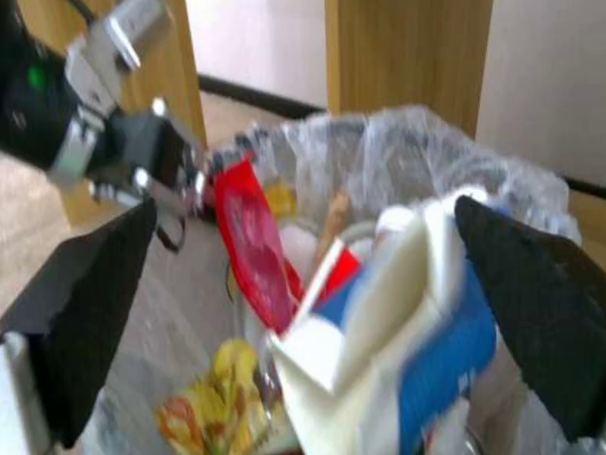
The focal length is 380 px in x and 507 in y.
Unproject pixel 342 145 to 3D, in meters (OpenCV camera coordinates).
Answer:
(0.026, -0.043, 0.263)

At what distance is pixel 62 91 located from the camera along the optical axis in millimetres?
173

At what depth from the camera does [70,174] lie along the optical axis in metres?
0.182

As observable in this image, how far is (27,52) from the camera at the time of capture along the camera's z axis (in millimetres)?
164

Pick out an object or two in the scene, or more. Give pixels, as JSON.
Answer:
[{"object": "carton", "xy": [408, 345]}]

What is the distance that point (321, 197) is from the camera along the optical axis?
0.896 ft

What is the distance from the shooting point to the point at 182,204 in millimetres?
219

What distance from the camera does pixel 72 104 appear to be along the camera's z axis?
0.176m

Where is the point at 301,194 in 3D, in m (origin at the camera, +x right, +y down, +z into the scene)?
(-0.002, -0.018, 0.273)

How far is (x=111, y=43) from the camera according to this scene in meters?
0.190

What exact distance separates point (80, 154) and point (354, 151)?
0.169 meters

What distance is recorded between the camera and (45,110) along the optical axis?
168 mm
